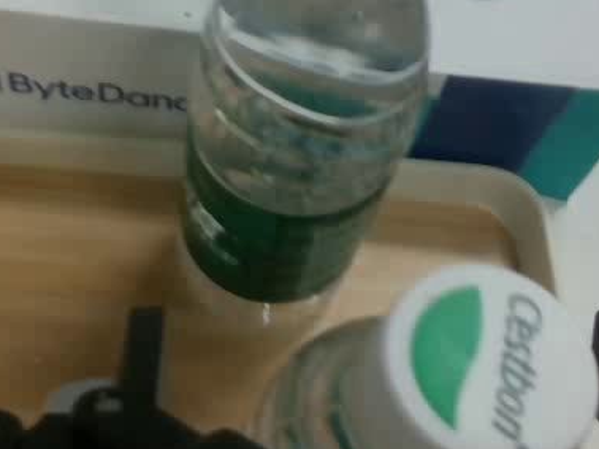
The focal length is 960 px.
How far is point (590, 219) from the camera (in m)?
0.363
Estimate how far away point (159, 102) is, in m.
0.337
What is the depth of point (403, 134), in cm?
24.0
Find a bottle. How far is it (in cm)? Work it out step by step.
Pixel: (309, 84)
Endpoints: (199, 51), (425, 93)
Apparent span = sqrt((425 - 199)^2 + (93 - 51)^2) = 230 px
Real span: about 5.7 cm
Distance from the camera = focal length * real span / apparent span = 960 * 5.7 / 230 = 23.8 cm
